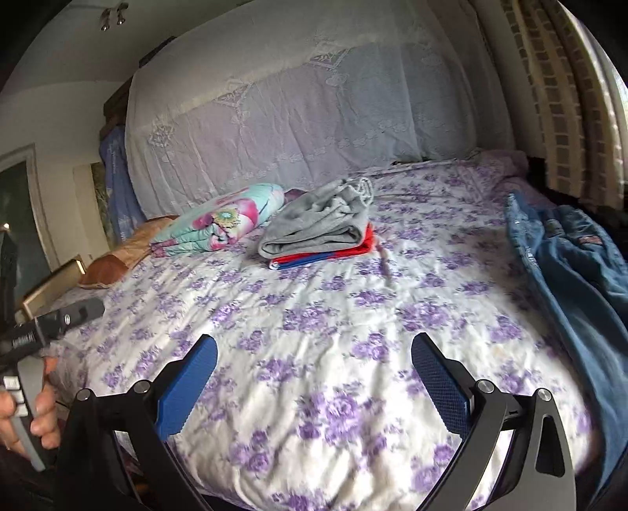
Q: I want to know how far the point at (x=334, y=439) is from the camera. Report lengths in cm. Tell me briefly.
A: It's roughly 16.3 cm from the lens.
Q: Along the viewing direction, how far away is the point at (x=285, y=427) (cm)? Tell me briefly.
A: It's 18.1 cm away.
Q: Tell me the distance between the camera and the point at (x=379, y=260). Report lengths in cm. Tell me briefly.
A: It's 44.2 cm away.
